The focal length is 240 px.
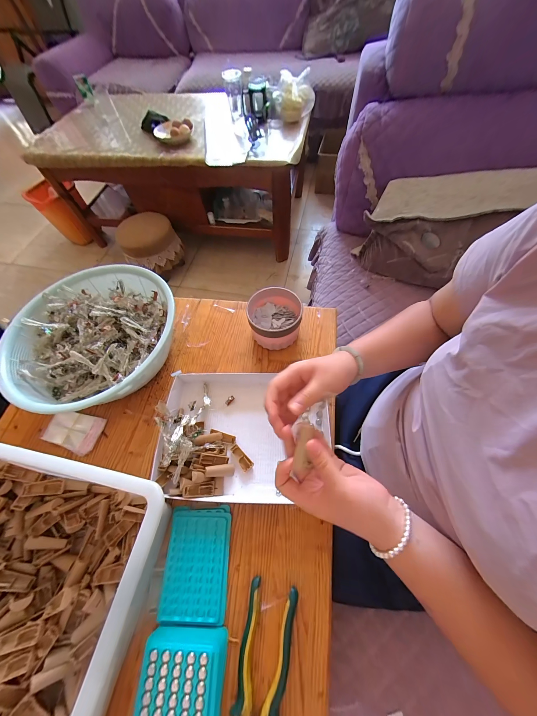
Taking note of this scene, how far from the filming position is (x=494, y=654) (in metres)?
0.216

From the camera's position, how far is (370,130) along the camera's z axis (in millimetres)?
620

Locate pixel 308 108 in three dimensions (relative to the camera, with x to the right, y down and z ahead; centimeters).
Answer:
(19.5, -122.2, 115.7)

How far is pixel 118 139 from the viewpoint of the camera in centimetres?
134.4

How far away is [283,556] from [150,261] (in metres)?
1.412

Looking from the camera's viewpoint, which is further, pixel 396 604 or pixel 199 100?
pixel 199 100

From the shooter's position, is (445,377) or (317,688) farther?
(317,688)

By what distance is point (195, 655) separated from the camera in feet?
0.951

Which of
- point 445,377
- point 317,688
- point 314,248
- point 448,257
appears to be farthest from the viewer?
point 314,248

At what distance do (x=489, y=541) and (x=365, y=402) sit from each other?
27.6 centimetres

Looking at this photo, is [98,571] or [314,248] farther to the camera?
[314,248]

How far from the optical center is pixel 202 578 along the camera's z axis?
0.345 meters

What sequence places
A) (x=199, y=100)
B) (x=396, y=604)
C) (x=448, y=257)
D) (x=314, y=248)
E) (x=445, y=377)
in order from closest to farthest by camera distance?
(x=445, y=377)
(x=396, y=604)
(x=448, y=257)
(x=314, y=248)
(x=199, y=100)

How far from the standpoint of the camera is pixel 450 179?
619mm

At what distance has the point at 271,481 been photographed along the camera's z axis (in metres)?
0.406

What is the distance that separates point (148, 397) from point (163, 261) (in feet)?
3.463

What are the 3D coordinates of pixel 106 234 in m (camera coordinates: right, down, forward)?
(-1.141, -0.866, 1.663)

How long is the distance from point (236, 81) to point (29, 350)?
1490 millimetres

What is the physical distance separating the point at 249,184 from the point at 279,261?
408 millimetres

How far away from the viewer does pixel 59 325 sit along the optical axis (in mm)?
462

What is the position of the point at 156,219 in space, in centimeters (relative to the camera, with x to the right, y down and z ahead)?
(-59.8, -74.1, 126.1)

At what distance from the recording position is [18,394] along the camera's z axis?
1.323 feet

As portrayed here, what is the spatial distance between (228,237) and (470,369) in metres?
1.353
